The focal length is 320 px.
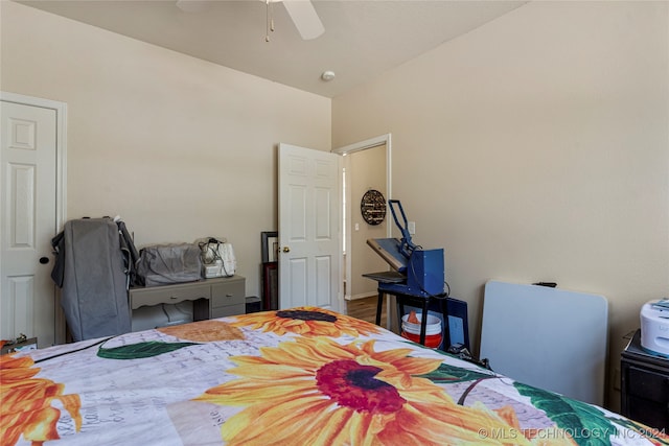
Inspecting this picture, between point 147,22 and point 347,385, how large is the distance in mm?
3106

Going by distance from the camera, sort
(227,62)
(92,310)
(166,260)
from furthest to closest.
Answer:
(227,62), (166,260), (92,310)

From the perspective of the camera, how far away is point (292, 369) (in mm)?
1050

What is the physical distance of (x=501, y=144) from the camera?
248cm

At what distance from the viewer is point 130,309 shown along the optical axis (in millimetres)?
2496

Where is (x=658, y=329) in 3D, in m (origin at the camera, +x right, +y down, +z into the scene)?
(1.43, 0.47, 1.43)

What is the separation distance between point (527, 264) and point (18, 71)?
4040 mm

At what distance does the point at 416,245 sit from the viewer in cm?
283

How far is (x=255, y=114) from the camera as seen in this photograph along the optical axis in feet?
11.8

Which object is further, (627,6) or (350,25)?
(350,25)

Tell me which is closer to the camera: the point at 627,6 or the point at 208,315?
the point at 627,6

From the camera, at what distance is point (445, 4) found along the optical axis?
2352 millimetres

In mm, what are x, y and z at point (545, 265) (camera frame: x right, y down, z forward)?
(1462, 297, 2238)

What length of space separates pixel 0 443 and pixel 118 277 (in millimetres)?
1960

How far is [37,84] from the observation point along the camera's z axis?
2.49m

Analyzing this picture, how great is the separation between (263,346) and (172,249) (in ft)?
6.35

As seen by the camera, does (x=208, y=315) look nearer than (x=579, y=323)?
No

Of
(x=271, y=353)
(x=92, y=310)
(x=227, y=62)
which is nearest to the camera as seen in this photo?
(x=271, y=353)

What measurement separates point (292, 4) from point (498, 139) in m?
1.75

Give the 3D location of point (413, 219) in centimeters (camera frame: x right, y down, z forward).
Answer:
(77, -3, 314)

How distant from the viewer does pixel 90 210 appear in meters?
2.68

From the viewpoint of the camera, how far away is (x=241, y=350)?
1217mm

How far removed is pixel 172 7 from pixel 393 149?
2.22 meters
